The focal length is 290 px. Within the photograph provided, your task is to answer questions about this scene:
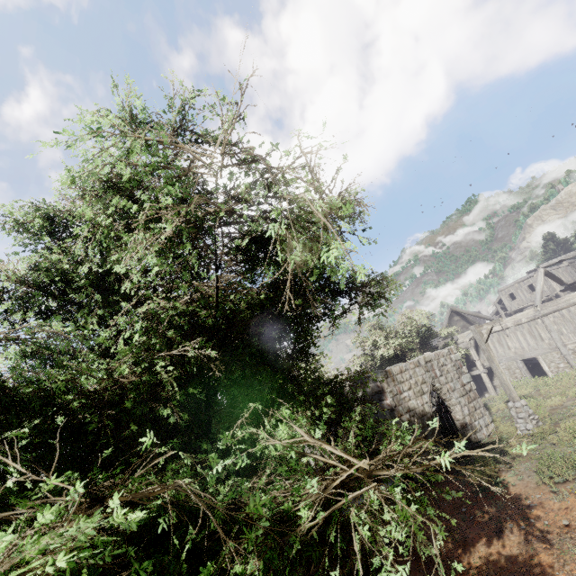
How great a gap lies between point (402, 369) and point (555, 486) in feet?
20.8

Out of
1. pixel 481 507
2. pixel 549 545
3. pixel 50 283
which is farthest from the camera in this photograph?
pixel 481 507

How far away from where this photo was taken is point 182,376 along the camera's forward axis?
4.03 meters

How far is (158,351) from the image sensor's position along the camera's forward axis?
420cm

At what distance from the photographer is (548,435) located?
36.6 ft

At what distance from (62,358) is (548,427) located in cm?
1615

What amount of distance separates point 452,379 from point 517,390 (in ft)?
23.0

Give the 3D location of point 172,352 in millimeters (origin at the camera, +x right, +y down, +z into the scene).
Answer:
(-1573, 875, 3916)

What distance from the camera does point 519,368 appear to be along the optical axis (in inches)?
895

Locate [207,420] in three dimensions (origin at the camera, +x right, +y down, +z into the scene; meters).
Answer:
(-1.36, 2.24, 4.86)

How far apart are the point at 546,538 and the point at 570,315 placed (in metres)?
19.0

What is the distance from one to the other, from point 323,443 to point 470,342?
26971 mm

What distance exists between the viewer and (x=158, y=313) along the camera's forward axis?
13.5 feet

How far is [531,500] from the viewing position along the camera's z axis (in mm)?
8531

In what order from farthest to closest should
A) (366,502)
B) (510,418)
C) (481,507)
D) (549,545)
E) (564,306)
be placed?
(564,306), (510,418), (481,507), (549,545), (366,502)

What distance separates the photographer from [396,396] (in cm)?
1323

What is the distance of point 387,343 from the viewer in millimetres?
23516

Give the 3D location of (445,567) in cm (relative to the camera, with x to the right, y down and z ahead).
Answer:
(435, 769, 793)

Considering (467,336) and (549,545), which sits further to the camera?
(467,336)

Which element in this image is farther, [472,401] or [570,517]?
[472,401]

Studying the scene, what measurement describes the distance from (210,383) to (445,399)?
14.1m

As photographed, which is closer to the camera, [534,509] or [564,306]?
[534,509]

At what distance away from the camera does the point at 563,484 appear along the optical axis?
8.51 m
